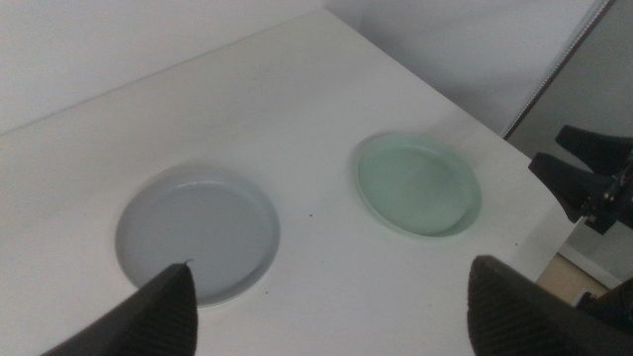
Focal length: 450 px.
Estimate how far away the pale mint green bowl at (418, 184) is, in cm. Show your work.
True span ≈ 17.9 cm
Edges: (358, 184), (478, 184)
Span in the image = 478 - 358 = 120 px
Depth = focal length · true span / span in the image = 450 · 17.9 / 120 = 67.1 cm
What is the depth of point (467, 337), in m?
0.526
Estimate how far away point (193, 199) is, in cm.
57.6
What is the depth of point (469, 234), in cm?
61.7
